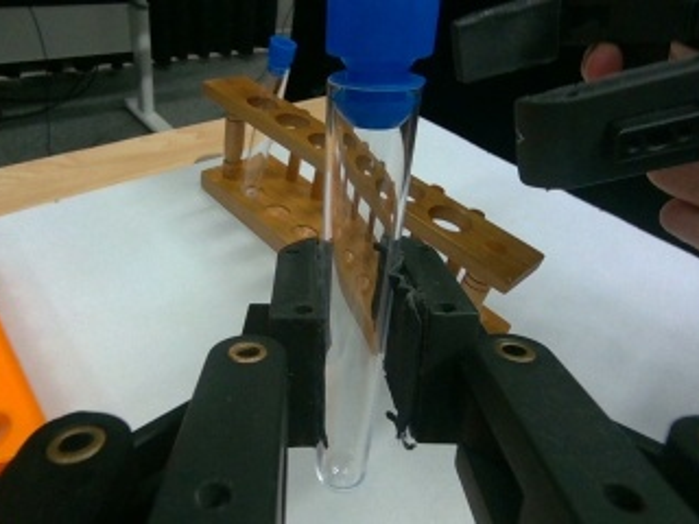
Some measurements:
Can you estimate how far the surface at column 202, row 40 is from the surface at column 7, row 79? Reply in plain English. They're about 0.87 meters apart.
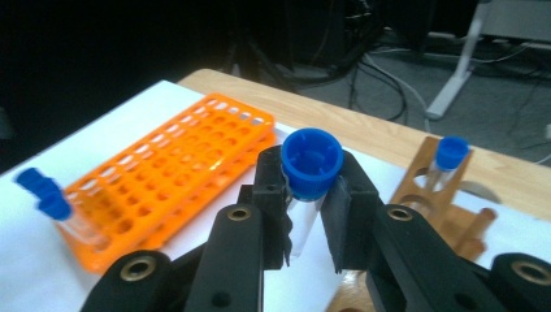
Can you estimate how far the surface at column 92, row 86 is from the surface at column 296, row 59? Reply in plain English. They're about 1.02 meters apart.
